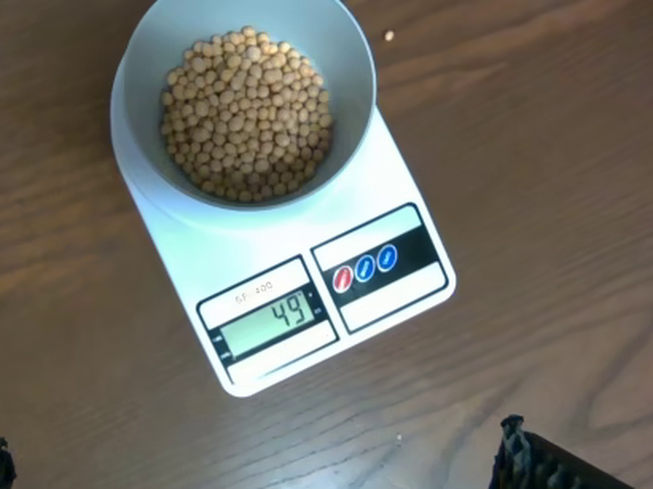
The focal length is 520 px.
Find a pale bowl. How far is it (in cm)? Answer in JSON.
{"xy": [244, 101], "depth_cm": 26.7}
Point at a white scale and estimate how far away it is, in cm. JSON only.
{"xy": [290, 316], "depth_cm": 29.9}
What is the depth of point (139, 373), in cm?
31.3
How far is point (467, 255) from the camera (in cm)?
32.2
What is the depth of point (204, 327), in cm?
29.5
